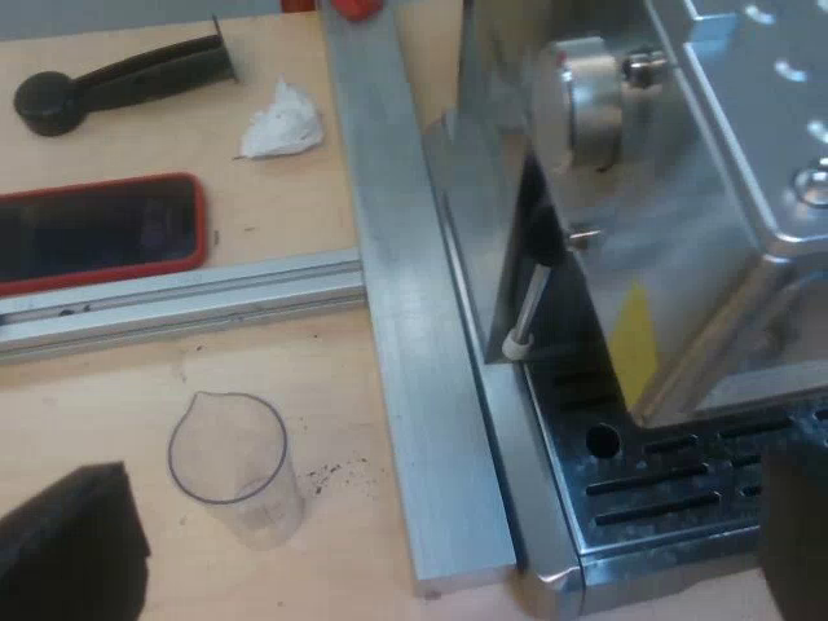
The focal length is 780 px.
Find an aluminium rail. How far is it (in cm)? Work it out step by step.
Location: (409, 337)
Endpoints: (367, 299), (451, 284)
Size in pixels = √((451 − 367)² + (299 − 284)²) = 85 px
Actual size ≈ 5.1 cm
Distance = focal length × actual size / size in pixels = 780 × 5.1 / 85 = 46.8 cm
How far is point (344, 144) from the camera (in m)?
0.525
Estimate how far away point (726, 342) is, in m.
0.183
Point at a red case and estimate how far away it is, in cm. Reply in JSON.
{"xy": [97, 232], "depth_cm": 52.3}
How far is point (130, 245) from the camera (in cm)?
51.8
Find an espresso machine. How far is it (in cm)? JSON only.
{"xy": [674, 246], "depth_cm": 19.0}
